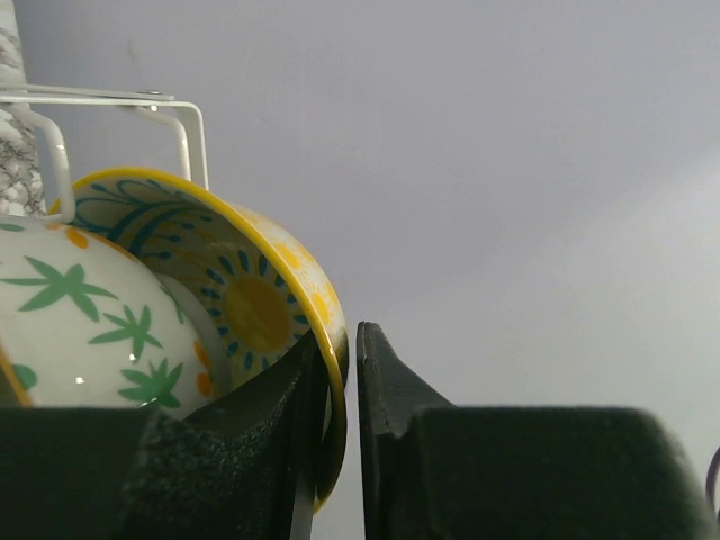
Query: Lateral offset, tool tip to the yellow bowl at 263,289?
A: 31 millimetres to the left B: 31 millimetres to the right
Result: A
Query: How far ahead, along the approach direction, is the yellow bowl at 263,289 from the gripper fingers?
A: 22 millimetres B: 32 millimetres
Result: A
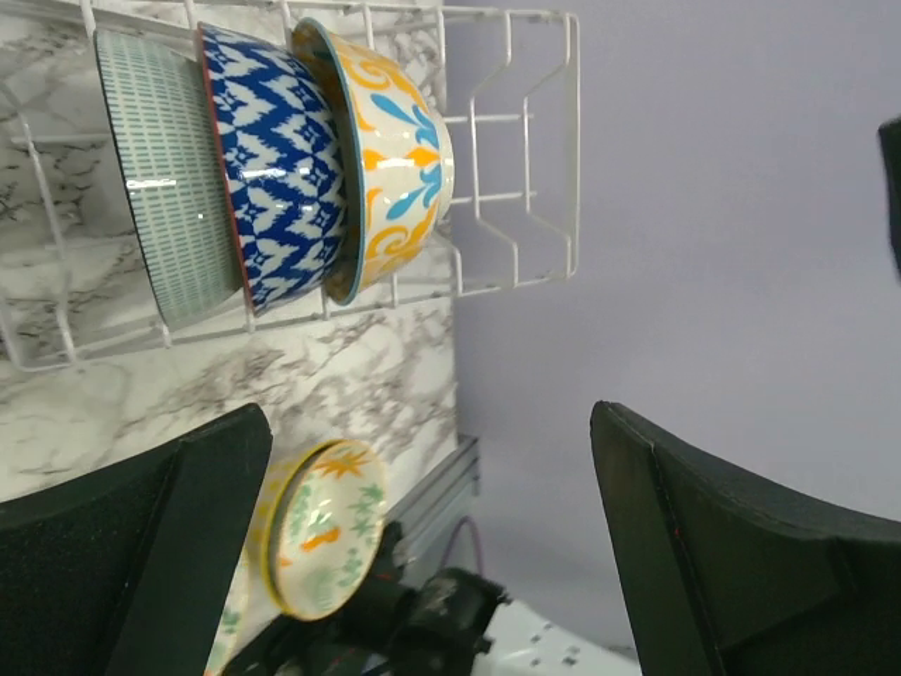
Query: Lateral offset, tool tip to the outermost bowl at 155,92?
A: 90 millimetres to the left B: 90 millimetres to the right
Result: A
Query: How far ahead, along the approach direction, is the blue-patterned bowl at 276,140 from the gripper fingers?
A: 31 millimetres B: 92 millimetres C: 53 millimetres
Result: B
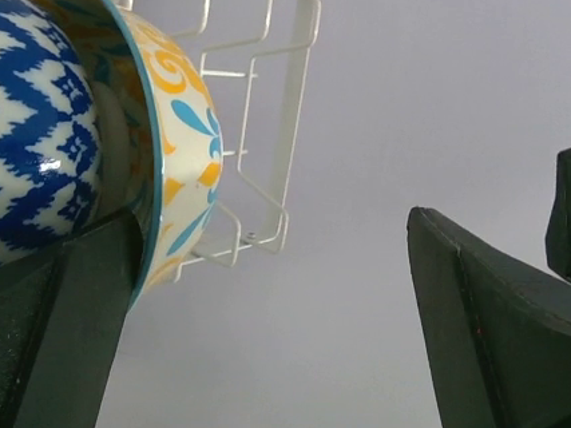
Query: Lateral offset, tool tip to the blue-patterned bowl at 18,153?
A: 54 millimetres to the right B: 54 millimetres to the left
Result: B
